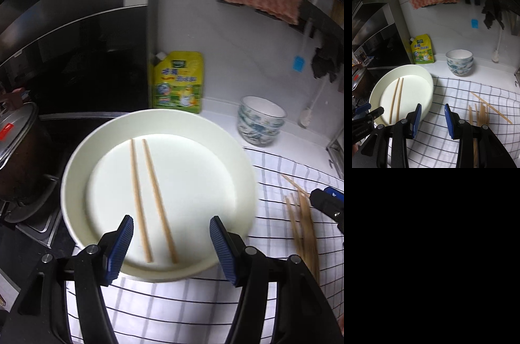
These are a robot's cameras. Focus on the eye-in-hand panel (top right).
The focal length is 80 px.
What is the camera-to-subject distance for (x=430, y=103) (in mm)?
239

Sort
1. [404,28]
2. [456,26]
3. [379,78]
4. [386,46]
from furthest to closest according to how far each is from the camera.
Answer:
1. [379,78]
2. [386,46]
3. [404,28]
4. [456,26]

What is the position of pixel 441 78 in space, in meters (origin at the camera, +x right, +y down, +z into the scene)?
(0.025, -0.023, 0.352)

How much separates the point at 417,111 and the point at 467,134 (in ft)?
0.216

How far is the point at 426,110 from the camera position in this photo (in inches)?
9.41

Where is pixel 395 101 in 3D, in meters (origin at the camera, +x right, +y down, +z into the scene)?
(-0.171, 0.073, 0.300)

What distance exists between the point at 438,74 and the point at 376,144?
1.251ft

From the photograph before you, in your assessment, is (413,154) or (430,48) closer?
(413,154)

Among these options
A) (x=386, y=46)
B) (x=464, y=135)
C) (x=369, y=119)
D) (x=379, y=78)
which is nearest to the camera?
(x=464, y=135)

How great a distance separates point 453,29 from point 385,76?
40.7cm

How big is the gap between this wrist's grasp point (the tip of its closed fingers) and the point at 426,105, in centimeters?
8.8

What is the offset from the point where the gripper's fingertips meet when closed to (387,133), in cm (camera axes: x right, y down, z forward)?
(-4.5, 0.7, -7.0)

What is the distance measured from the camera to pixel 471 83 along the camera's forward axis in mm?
302

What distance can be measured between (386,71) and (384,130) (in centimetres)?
58.6

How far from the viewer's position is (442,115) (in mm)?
262

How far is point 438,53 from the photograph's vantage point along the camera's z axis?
0.450 meters

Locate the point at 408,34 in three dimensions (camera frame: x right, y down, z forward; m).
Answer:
(-0.156, -0.290, 0.377)

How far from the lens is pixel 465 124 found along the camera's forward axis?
0.228ft

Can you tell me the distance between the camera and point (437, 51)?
1.450 feet

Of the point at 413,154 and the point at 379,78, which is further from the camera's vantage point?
the point at 379,78

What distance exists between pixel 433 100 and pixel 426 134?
0.135 metres

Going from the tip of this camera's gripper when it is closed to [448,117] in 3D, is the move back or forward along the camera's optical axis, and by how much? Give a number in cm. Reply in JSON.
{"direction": "back", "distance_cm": 4.0}

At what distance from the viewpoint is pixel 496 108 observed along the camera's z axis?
0.777 ft

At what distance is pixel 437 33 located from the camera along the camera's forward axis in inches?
13.92

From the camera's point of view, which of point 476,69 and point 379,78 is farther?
point 379,78

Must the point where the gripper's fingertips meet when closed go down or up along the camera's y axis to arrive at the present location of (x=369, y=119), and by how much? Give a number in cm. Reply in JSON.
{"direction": "down", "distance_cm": 2.2}

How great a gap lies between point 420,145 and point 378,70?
0.684 m
